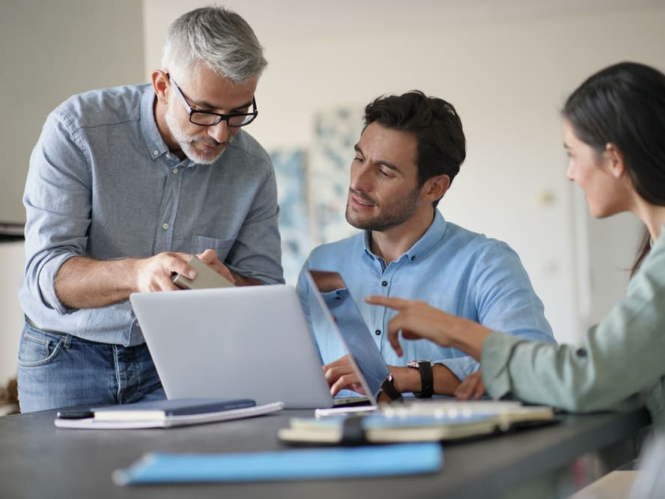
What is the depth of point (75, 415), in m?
1.462
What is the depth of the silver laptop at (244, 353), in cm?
152.6
